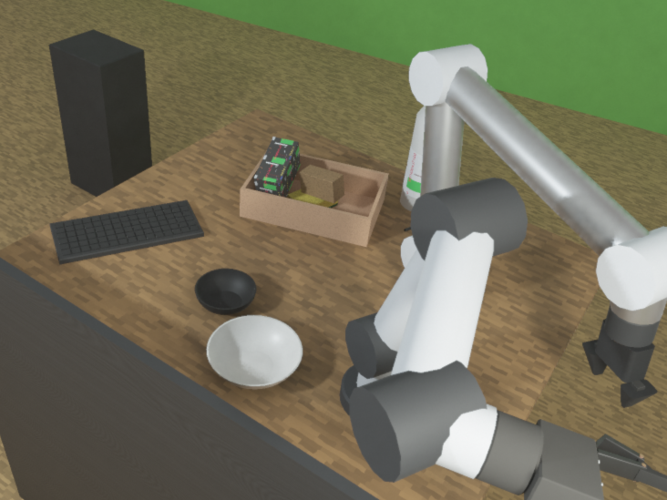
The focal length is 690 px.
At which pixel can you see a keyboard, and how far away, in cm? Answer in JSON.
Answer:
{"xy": [124, 231], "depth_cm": 147.6}

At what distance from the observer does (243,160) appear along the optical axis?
176.9 cm

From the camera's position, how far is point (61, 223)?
4.825ft

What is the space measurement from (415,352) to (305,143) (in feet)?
4.03

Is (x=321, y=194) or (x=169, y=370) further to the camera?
(x=321, y=194)

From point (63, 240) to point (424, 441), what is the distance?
3.370ft

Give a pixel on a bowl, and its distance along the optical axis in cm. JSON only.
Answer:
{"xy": [254, 352], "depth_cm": 126.2}

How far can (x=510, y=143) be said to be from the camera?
1040 millimetres

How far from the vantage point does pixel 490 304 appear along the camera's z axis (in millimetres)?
1435

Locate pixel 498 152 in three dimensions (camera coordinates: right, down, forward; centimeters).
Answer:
(25.4, -15.0, 106.6)

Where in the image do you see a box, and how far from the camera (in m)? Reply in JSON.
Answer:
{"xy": [322, 183], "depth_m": 1.559}

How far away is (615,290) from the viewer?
922 millimetres

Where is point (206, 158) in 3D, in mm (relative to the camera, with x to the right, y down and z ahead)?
(-323, -232, 1758)

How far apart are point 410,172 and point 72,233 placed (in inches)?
29.98

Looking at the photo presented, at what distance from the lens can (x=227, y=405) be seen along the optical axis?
3.337 ft

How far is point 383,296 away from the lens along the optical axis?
1421 mm

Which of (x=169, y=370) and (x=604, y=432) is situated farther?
(x=604, y=432)

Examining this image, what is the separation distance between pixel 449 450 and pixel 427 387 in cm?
6.2

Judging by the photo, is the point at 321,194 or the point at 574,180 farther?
the point at 321,194

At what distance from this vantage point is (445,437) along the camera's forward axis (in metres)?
0.66
